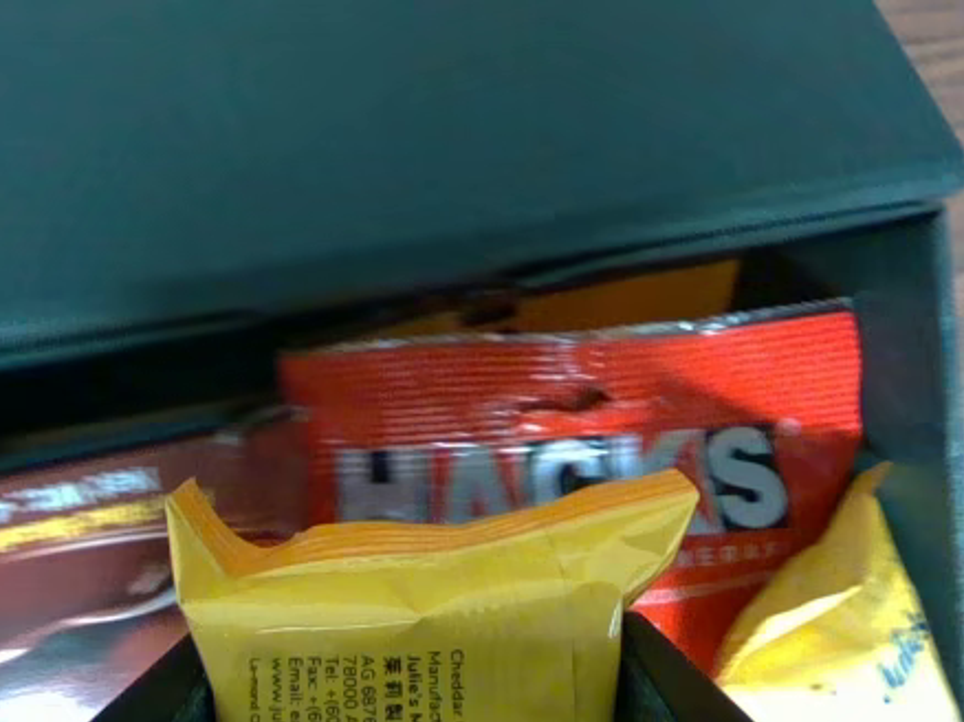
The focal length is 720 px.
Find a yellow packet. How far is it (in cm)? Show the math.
Pixel: (406, 641)
Opposite edges: (197, 641), (620, 632)
Span in pixels = sqrt((620 - 197)**2 + (641 - 632)**2) = 423 px
Physical span ~ 4.2 cm
Depth = focal length * physical span / span in pixels = 720 * 4.2 / 423 = 7.1 cm
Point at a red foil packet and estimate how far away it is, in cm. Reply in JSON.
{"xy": [465, 425], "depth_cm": 13.7}
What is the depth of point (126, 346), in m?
0.103
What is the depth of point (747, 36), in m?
0.121
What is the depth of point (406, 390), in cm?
13.6
